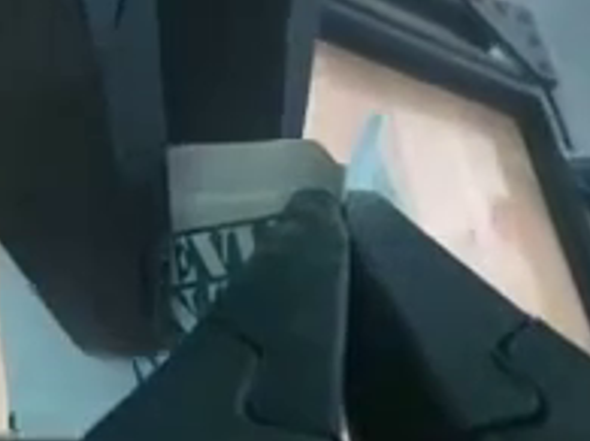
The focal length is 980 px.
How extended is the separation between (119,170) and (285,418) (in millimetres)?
49

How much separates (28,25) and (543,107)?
19.26 inches

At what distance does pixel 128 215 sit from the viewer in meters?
0.110

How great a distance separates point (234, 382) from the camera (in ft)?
0.224

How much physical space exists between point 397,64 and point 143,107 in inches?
16.75

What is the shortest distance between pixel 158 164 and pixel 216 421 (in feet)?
0.172

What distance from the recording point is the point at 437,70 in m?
0.530

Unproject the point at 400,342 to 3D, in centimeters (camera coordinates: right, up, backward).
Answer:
(0.8, -0.9, -7.8)

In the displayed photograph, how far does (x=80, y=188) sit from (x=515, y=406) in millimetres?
59

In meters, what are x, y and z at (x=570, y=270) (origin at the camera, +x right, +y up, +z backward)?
(0.138, -0.023, -0.514)

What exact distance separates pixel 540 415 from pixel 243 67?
84mm

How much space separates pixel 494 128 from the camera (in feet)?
1.799

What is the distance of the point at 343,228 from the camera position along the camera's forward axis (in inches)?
3.94

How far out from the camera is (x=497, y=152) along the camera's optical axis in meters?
0.536

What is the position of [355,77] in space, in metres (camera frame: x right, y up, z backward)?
(0.030, 0.073, -0.496)

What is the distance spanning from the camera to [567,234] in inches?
20.67

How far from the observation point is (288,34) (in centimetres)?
13.6

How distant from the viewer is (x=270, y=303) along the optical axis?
0.267 feet
